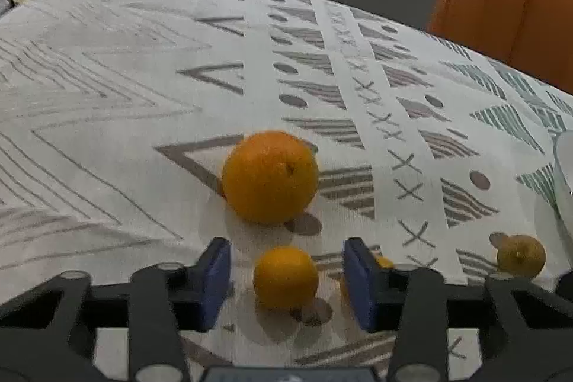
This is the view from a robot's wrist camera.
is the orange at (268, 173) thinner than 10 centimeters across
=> yes
